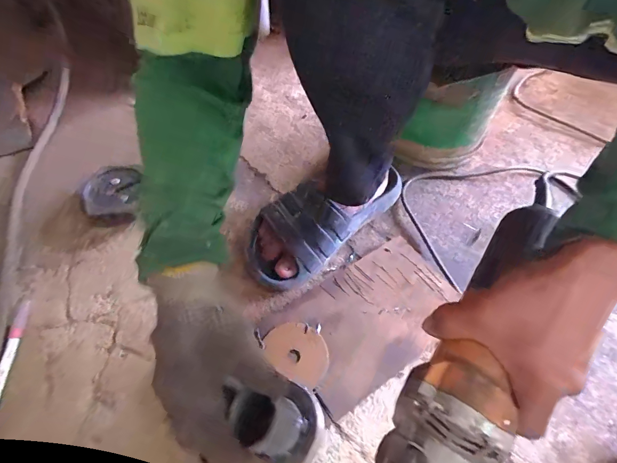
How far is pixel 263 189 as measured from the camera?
0.56 meters

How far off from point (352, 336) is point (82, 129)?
59.0 centimetres

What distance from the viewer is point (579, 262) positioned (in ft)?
0.74

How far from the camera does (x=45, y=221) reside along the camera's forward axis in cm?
49.2

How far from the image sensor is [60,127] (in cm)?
58.9

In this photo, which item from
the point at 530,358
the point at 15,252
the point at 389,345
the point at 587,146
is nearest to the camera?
the point at 530,358

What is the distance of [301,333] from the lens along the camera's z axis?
41.7cm

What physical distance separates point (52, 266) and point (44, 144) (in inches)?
9.34

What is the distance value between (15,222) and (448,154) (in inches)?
26.59

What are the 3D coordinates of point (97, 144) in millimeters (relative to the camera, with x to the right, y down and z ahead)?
(-400, -164, 654)

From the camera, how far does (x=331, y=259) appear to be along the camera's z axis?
1.609 ft

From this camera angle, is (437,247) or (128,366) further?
(437,247)

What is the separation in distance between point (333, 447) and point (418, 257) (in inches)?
10.19

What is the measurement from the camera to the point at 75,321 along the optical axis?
0.42m

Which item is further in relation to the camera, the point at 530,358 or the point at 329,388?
the point at 329,388

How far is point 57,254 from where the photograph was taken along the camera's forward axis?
1.502ft

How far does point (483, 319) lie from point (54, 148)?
66.5 centimetres

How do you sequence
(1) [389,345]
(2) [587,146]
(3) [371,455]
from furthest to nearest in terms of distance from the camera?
(2) [587,146] → (1) [389,345] → (3) [371,455]

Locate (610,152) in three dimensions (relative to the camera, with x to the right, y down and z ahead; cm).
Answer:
(21.8, -5.7, 25.8)

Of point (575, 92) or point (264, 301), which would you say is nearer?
point (264, 301)

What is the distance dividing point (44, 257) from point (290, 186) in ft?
1.19

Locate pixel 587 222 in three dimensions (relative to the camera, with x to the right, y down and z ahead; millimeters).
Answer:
(193, -6, 247)

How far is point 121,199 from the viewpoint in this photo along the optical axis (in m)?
0.50
